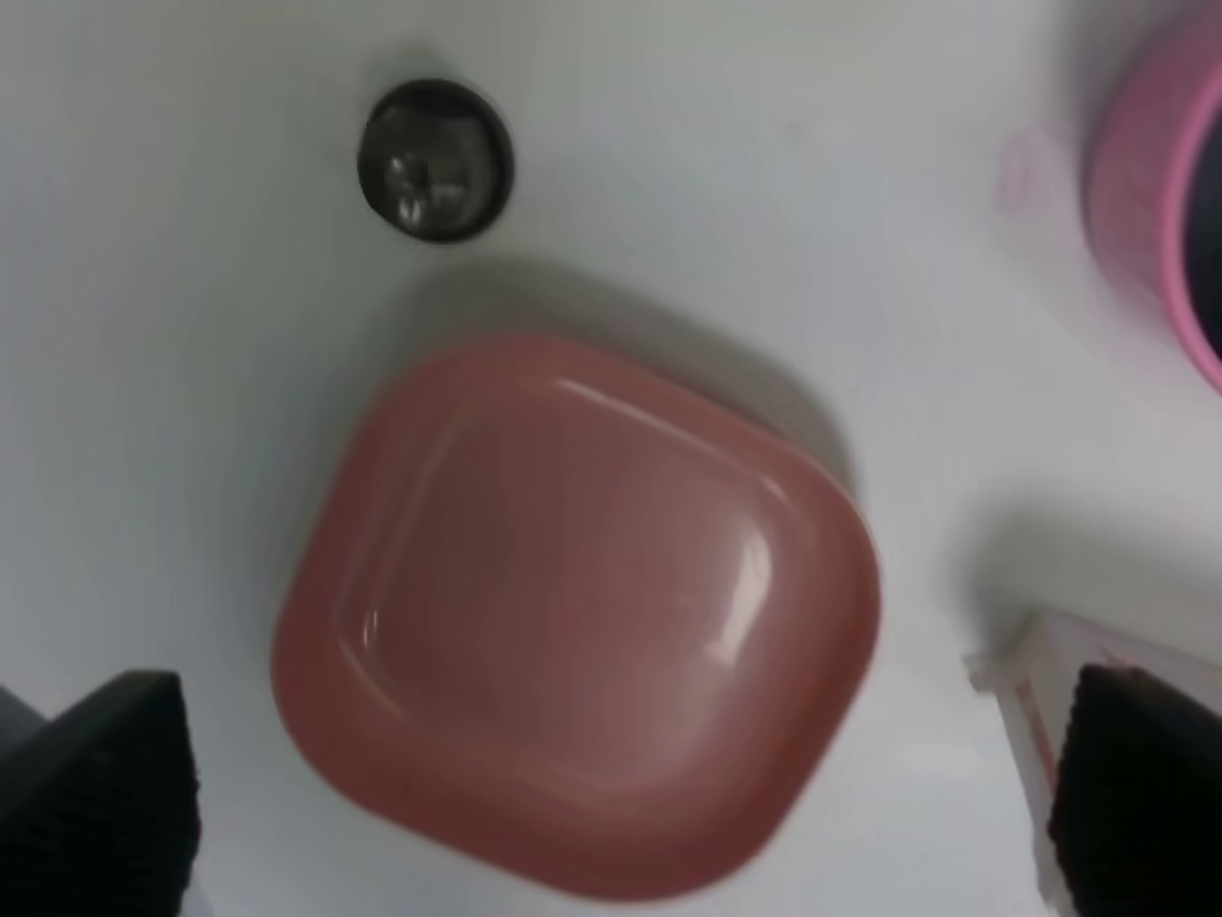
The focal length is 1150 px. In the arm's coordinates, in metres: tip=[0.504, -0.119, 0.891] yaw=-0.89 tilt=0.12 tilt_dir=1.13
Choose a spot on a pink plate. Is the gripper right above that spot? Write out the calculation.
Pink plate: at (575, 619)
Going straight down, the gripper lands at: (660, 405)
Gap right in the image ~ -0.021 m
Gap up in the image ~ -0.058 m
Image right, in the arm's axes = (cos(yaw), sin(yaw)) = (cos(-0.89), sin(-0.89)) = (0.629, -0.777)
Image up, in the arm's axes = (-sin(yaw), cos(yaw)) = (0.777, 0.629)
Move = gap right * image right + gap up * image up = -0.021 * (0.629, -0.777) + (-0.058) * (0.777, 0.629) = (-0.058, -0.020) m
Target = tip + move = (0.504, -0.119) + (-0.058, -0.020) = (0.446, -0.139) m
Length of the move = sqrt((-0.058)**2 + (-0.020)**2) = 0.061 m
Lined up (within 0.02 m)? 0.061 >= 0.02, so no
